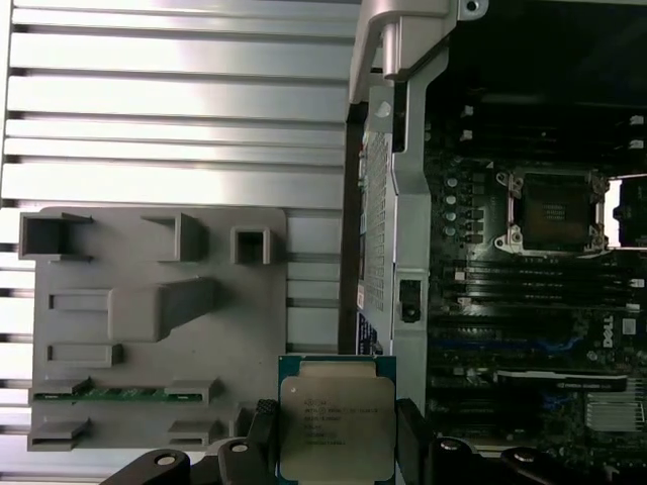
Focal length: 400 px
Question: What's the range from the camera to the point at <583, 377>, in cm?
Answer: It's roughly 26.4 centimeters from the lens.

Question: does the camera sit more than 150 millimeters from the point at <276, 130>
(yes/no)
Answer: yes

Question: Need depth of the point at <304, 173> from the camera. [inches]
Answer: Estimated at 14.1 inches.

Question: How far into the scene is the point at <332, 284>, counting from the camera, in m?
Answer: About 0.355 meters.

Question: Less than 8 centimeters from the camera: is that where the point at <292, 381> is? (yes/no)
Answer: no

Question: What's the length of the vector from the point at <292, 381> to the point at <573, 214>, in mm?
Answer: I get 307 millimeters.

